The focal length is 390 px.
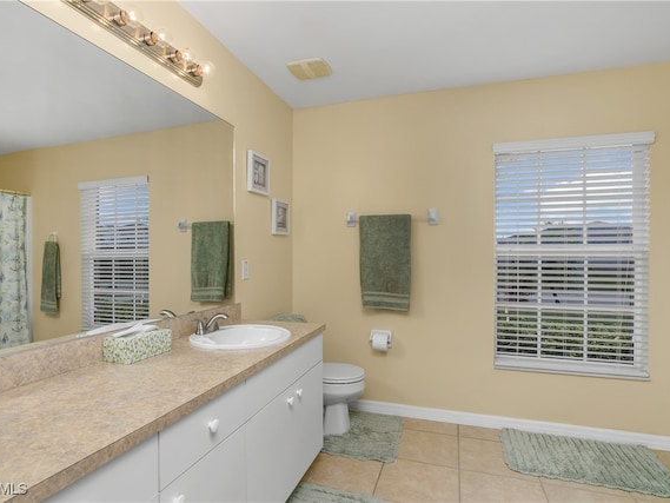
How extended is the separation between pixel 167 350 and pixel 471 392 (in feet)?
7.16

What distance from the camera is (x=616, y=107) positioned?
256 cm

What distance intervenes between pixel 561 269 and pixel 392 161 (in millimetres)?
1395

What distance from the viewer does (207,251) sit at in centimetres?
206

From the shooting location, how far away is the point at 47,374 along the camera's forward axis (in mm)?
1250

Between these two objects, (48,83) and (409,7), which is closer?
(48,83)

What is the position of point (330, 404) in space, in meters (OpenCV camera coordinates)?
(-0.03, 1.02, 2.57)

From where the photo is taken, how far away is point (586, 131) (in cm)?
260

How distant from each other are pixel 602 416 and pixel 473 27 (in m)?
2.55

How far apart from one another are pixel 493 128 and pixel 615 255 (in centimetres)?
115

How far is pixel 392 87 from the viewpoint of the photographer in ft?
9.30

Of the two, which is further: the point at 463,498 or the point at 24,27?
the point at 463,498

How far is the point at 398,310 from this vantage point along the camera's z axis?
2902 millimetres

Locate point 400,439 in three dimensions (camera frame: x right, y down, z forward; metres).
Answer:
(0.44, 1.25, 2.58)

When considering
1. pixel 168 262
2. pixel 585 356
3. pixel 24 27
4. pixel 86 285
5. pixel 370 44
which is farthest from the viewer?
pixel 585 356

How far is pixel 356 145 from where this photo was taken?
3.06 meters

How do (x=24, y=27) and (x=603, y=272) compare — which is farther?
(x=603, y=272)

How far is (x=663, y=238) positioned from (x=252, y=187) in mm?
2628

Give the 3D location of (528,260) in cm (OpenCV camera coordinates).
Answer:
(135, 7, 275)

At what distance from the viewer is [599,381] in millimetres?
2604

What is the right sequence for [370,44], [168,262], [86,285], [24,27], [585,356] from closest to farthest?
[24,27]
[86,285]
[168,262]
[370,44]
[585,356]

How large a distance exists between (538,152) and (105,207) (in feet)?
8.72

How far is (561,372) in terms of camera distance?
8.71ft
